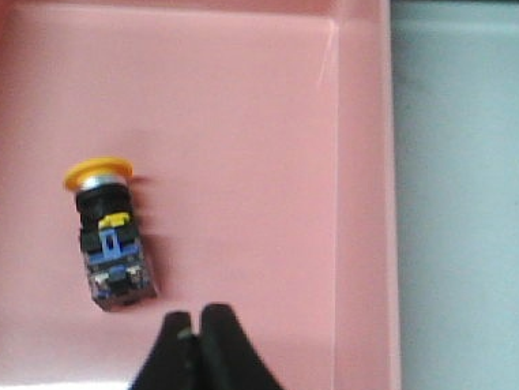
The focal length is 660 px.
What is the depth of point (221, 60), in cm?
41.7
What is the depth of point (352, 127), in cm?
34.8
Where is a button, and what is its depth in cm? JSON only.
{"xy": [109, 237], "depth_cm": 33.3}
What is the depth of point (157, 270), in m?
0.36
